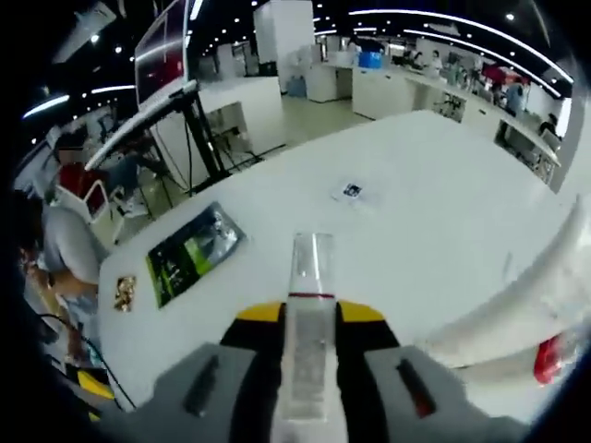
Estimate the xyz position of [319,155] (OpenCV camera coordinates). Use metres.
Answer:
(0.020, -0.118, 0.361)

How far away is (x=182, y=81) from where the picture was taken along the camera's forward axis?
0.24 meters

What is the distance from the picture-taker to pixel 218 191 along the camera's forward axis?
0.32 m

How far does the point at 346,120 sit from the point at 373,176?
2.53m

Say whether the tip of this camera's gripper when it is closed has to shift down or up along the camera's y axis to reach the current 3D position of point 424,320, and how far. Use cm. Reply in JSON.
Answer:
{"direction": "down", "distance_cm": 5.0}

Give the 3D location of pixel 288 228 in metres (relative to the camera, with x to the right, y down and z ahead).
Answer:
(-0.025, 0.015, 0.246)

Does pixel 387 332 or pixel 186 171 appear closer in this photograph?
pixel 387 332

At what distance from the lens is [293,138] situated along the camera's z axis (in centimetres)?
213.0

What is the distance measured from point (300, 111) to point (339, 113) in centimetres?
65.4

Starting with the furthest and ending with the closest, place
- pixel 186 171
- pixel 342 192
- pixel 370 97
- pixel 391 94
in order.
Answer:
1. pixel 370 97
2. pixel 391 94
3. pixel 186 171
4. pixel 342 192

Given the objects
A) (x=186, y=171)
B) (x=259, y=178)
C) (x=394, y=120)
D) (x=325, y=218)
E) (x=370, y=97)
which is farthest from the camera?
(x=370, y=97)

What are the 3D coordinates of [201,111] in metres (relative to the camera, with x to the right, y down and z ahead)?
(-0.750, -0.742, 1.061)

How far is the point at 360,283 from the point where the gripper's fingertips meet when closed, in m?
0.07

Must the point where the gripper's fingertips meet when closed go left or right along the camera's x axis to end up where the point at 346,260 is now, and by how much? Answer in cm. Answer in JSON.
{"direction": "right", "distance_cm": 3.1}

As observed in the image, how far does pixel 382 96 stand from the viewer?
6.833 feet

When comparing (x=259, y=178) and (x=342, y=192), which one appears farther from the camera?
(x=259, y=178)

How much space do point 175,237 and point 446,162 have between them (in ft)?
1.74

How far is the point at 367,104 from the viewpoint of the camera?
7.725 feet

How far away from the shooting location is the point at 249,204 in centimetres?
28.3

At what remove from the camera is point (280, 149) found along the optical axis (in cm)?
196.8

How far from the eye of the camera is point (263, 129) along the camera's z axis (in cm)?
173.5

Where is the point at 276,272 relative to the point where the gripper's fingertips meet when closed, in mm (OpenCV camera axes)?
(-46, 6, 77)

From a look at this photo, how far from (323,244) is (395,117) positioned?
58.2 cm

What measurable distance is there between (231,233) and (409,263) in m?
0.23

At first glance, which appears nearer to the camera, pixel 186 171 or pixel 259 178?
pixel 259 178

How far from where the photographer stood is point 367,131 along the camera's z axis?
434 mm

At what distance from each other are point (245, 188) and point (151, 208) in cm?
195.7
